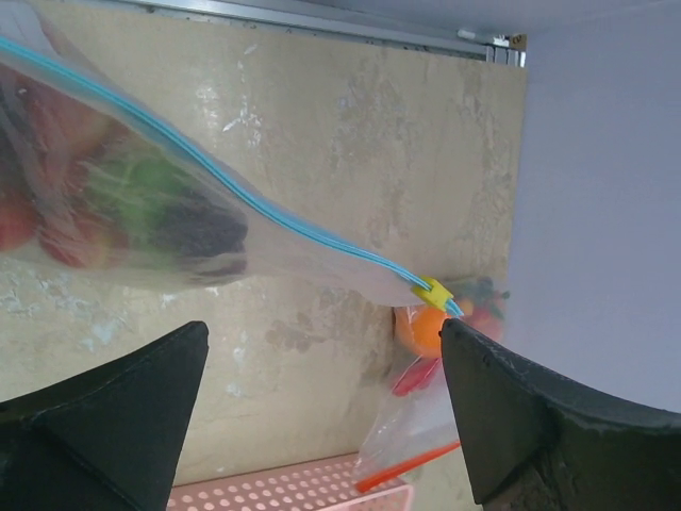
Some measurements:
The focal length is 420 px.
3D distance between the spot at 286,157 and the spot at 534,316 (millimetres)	466
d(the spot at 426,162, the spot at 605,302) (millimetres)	313
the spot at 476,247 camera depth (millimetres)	587
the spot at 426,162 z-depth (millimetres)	491
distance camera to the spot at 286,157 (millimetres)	382
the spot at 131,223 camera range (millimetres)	236
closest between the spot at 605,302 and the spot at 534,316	spot at 605,302
